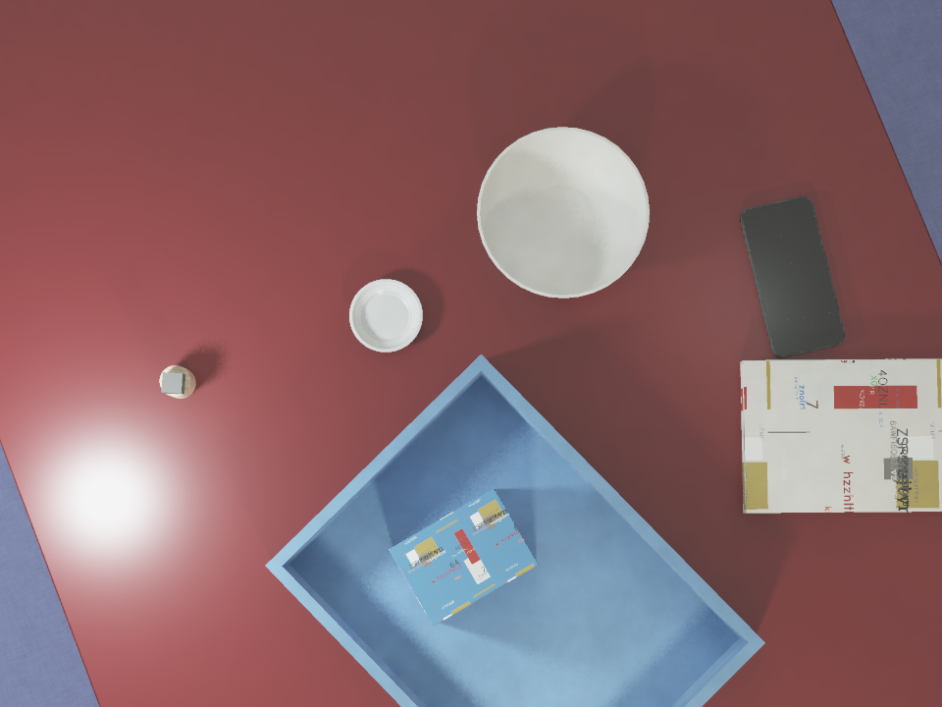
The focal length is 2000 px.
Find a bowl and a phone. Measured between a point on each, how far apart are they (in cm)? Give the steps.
Bowl: pixel (386, 315), depth ≈ 207.0 cm
Phone: pixel (792, 277), depth ≈ 206.5 cm
Difference in the image plane ≈ 42.2 cm
Depth difference = 207.0 − 206.5 = 0.5 cm
Total distance = √(difference in the image plane² + depth difference²) = √(42.2² + 0.5²) = 42.2 cm
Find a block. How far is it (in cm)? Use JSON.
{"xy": [173, 383], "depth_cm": 201.5}
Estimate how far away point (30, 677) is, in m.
2.757
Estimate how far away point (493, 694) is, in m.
2.039
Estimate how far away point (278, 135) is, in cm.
209.1
